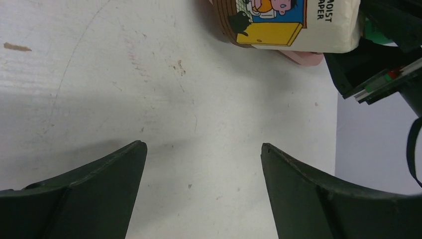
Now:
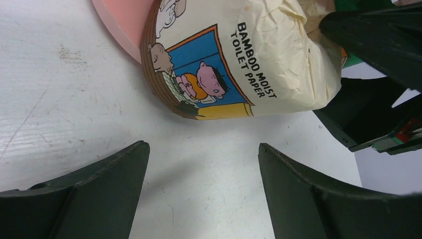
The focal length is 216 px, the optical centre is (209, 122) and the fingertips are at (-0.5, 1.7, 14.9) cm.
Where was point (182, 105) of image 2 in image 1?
[236, 16]
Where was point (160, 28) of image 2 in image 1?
out of view
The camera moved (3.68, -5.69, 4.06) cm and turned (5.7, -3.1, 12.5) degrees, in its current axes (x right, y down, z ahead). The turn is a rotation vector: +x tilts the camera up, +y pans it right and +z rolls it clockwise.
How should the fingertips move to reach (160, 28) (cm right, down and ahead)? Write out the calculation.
In image 1: out of view, so can't triangulate
Estimated depth ≈ 13.7 cm
Right of the camera = (x − centre x) × depth ÷ focal length = (160 − 209) × 13.7 ÷ 216 = -3.1 cm
Down from the camera = (y − centre y) × depth ÷ focal length = (28 − 122) × 13.7 ÷ 216 = -6.0 cm
Offset = (right, down, depth) − fingertips = (-3.1, -6.0, 13.7) − (-0.5, 1.7, 14.9) = (-2.6, -7.7, -1.2) cm
Would closing now pinch that exact spot? no
